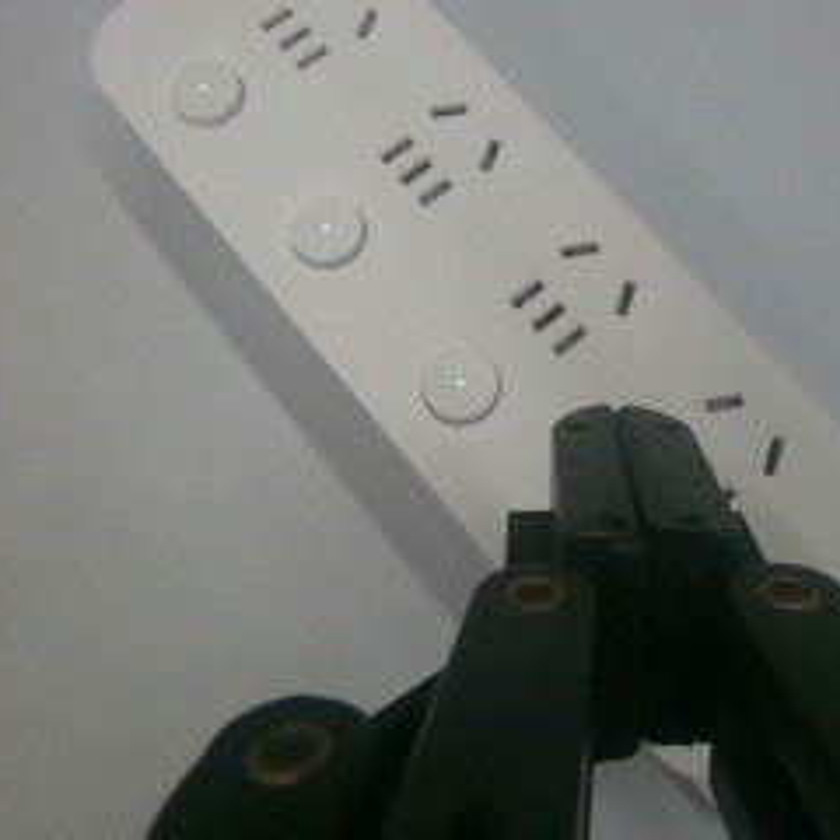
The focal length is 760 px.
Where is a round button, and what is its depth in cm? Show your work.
Position in the image: (460, 376)
Edge pixels: (434, 412), (485, 361)
Size in the image = √((485 − 434)² + (412 − 361)²) = 72 px
Physical size ≈ 1.4 cm
Depth = focal length × physical size / size in the image = 760 × 1.4 / 72 = 14.8 cm
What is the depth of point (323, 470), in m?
0.172
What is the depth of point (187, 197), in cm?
15.6
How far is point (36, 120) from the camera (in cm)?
19.1
